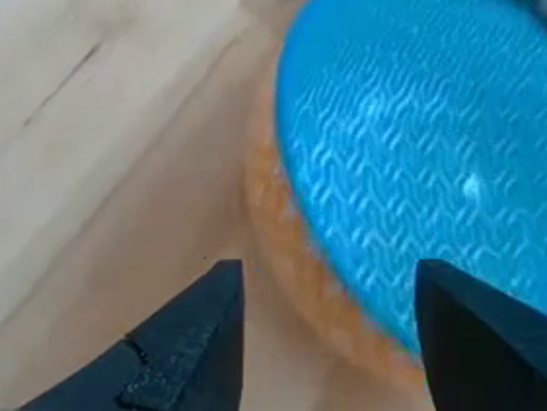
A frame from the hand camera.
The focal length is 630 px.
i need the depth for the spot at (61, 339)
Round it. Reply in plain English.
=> The camera sees the spot at (61, 339) at a depth of 17 centimeters.
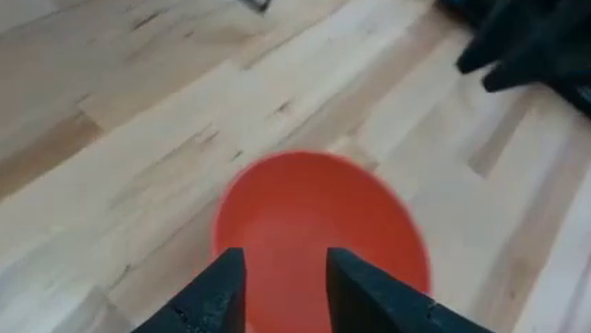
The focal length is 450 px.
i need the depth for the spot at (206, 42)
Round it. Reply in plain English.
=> The camera sees the spot at (206, 42) at a depth of 45 centimeters.
